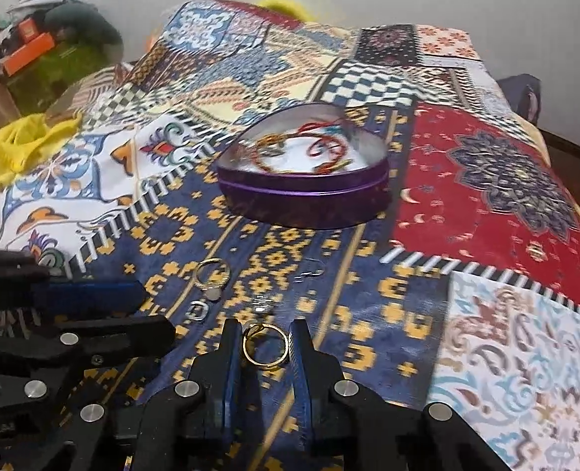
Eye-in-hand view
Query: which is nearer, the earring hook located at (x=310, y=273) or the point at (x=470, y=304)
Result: The point at (x=470, y=304).
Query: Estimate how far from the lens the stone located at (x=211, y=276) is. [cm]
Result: 15.6 cm.
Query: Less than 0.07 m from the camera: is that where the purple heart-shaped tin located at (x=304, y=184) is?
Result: No.
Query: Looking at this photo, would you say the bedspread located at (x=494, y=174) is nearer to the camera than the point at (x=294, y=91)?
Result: Yes.
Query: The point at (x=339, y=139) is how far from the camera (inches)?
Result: 7.8 in.
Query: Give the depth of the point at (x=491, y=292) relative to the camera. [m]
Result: 0.123 m.
